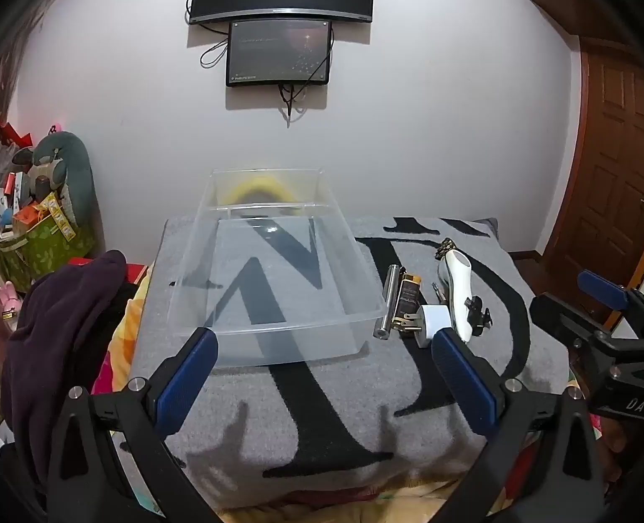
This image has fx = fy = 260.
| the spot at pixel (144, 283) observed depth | 40.1 cm |
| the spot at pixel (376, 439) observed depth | 16.6 cm |
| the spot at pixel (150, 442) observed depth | 4.1 cm |
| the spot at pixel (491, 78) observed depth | 88.9 cm |
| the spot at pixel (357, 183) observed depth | 116.3 cm |
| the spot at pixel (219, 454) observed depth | 14.4 cm |
